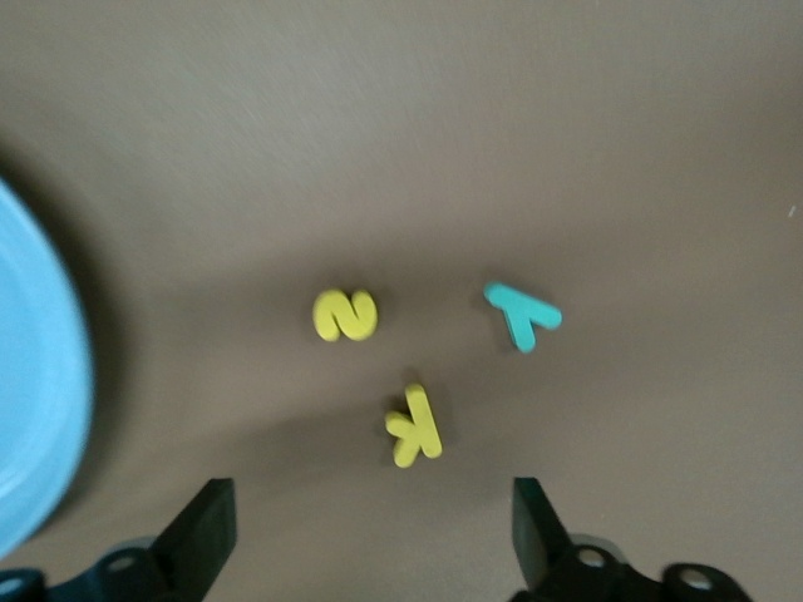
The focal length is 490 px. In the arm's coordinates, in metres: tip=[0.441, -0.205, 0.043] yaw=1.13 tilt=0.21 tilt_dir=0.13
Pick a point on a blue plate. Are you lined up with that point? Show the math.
Blue plate: pixel (38, 413)
Spot straight below the gripper: (368, 416)
Gap right in the picture ≈ -0.126 m
Gap up in the picture ≈ 0.017 m
Picture right, in the arm's axes = (cos(yaw), sin(yaw)) = (cos(1.13), sin(1.13)) = (0.427, 0.904)
Picture up, in the arm's axes = (-sin(yaw), cos(yaw)) = (-0.904, 0.427)
Move = gap right * picture right + gap up * picture up = -0.126 * (0.427, 0.904) + 0.017 * (-0.904, 0.427) = (-0.069, -0.107) m
Goal = tip + move = (0.441, -0.205) + (-0.069, -0.107) = (0.372, -0.312) m
Distance to move = sqrt((-0.069)^2 + (-0.107)^2) = 0.127 m
Lined up (within 0.02 m)? 0.127 >= 0.02, so no
